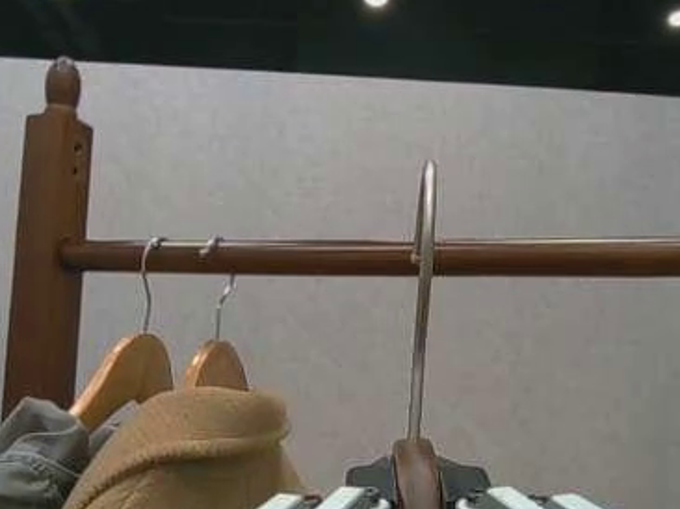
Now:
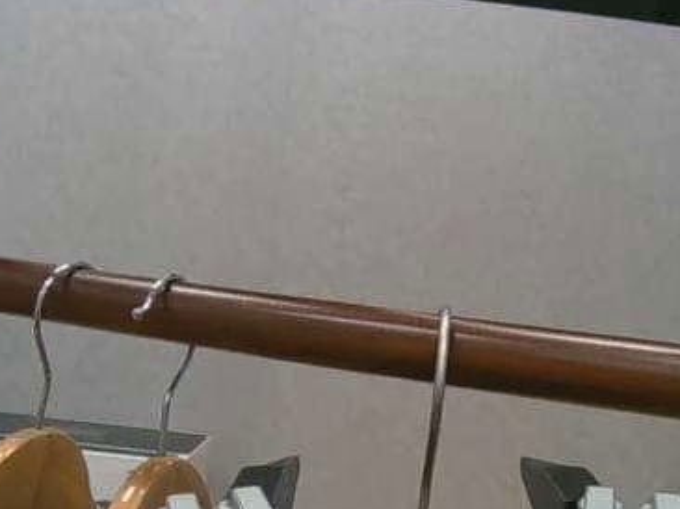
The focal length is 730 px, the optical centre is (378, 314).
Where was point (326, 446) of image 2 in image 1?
[316, 480]
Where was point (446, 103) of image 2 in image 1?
[401, 168]
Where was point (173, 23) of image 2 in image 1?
[160, 116]
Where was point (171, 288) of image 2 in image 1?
[219, 244]
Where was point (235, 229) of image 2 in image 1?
[222, 289]
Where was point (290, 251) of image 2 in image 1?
[273, 306]
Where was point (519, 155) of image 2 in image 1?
[468, 208]
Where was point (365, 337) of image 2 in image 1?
[330, 257]
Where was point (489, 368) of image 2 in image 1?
[394, 263]
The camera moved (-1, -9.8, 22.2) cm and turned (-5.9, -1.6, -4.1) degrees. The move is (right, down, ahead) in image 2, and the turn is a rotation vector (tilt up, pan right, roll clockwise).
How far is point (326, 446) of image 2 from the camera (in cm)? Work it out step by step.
Same point in image 1: (316, 480)
Lens distortion: small
Corrected for the turn = (316, 480) rotated by (5.9, 1.6, 4.1) degrees = (329, 398)
Parallax in y = 398 - 446 = -48 px
Pixels from centre = 398 - 314 = 84 px
Depth = (focal length * move down - pixels from centre * move ahead) / parallax = (730 * (-9.8) - 84 * 22.2) / (-48) = (-7154 - 1864.8) / (-48) = -9018.8 / (-48) = 187.9 cm
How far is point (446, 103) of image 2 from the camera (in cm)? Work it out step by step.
Same point in image 1: (401, 168)
Lens distortion: small
Corrected for the turn = (401, 168) rotated by (5.9, 1.6, 4.1) degrees = (436, 91)
Parallax in y = 91 - 103 = -12 px
Pixels from centre = 91 - 314 = -223 px
Depth = (focal length * move down - pixels from centre * move ahead) / parallax = (730 * (-9.8) - (-223) * 22.2) / (-12) = (-7154 - (-4950.6)) / (-12) = -2203.4 / (-12) = 183.6 cm
